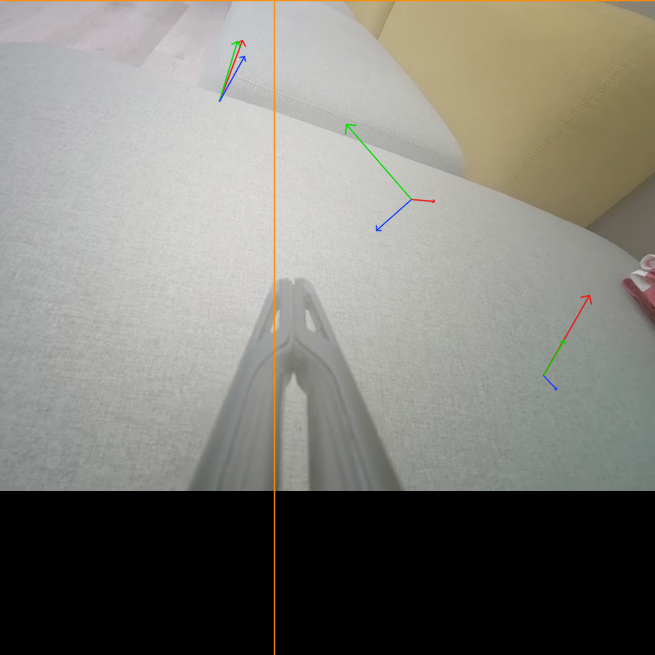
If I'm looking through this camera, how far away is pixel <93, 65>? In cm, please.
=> 32.9 cm.
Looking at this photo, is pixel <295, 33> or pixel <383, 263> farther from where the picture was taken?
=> The more distant is pixel <295, 33>.
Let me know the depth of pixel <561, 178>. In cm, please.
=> Its depth is about 71.2 cm.
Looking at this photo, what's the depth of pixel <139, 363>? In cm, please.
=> Roughly 14.8 cm from the viewpoint.
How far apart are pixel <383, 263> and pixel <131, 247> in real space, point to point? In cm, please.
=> 18.1 cm
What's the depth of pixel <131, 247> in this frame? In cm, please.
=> Close to 18.5 cm.
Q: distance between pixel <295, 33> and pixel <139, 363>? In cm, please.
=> Looks like 82.5 cm.
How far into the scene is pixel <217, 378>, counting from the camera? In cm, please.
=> 16.0 cm.
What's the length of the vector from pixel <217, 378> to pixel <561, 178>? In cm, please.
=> roughly 78.4 cm
